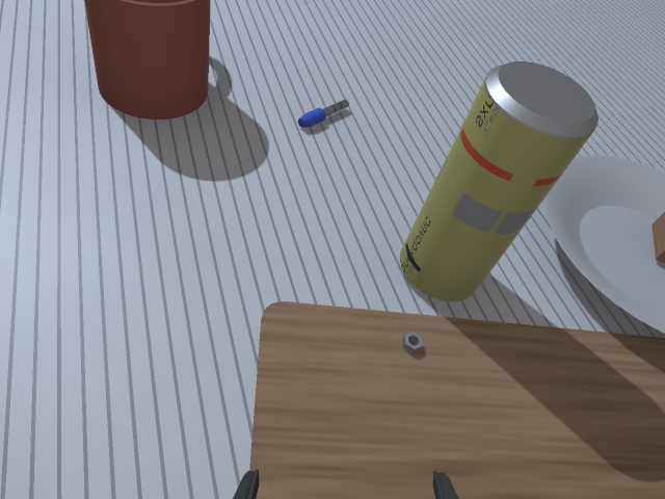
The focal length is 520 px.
Looking at the wrist feed, should the fingers be moved up or down to point at the can?
Answer: Move the hand up.
How much lateral travel brings the tool tip in line with the plug?
Answer: 18 millimeters to the left, more or less.
how far ahead of the gripper tips is the nut along its axis
Answer: Still 168 millimeters.
State the gripper-frame displacement from the fingertips to the plate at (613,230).
Answer: I'd say 198 millimeters to the right, 1 millimeter up and 279 millimeters forward.
What lateral offset separates the surface at (167,455) from the gripper's fingertips?
Answer: Maybe 78 millimeters to the left.
Work out how far the gripper fingertips are from the mug.
Answer: Looks like 297 millimeters.
depth from camera for the can
Answer: The camera is 238 millimeters from the can.
I'd like the distance from the camera to the plug.
Answer: 393 millimeters, roughly.
